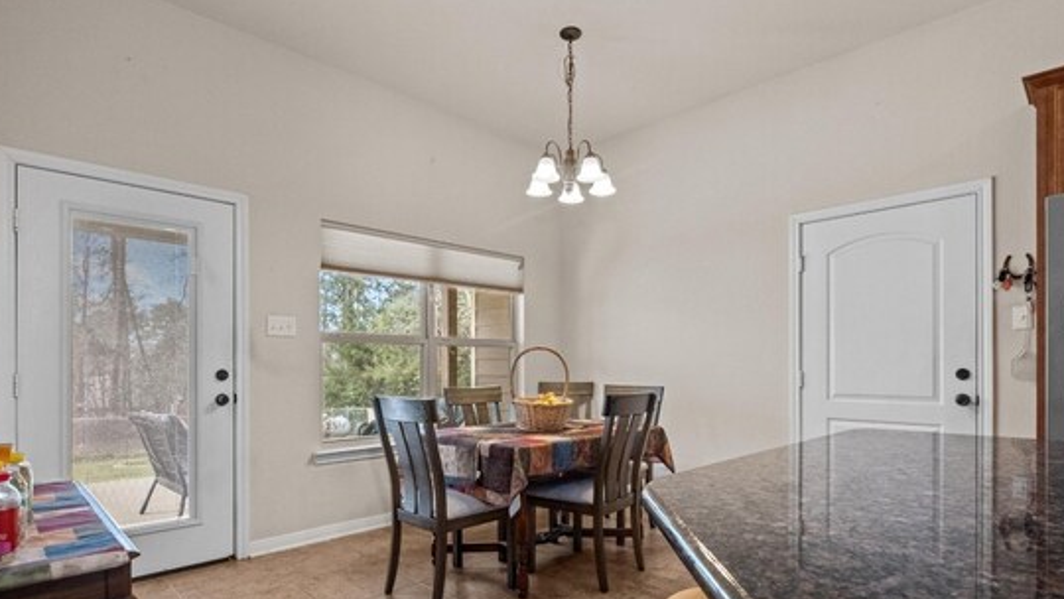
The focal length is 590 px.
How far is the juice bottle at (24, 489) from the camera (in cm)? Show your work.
Edge pixels: (12, 447), (31, 518)
Actual size ≈ 20.8 cm
Size in pixels = sqrt((31 - 12)^2 + (518 - 447)^2) = 73 px
Depth = focal length * actual size / size in pixels = 590 * 20.8 / 73 = 168.1 cm
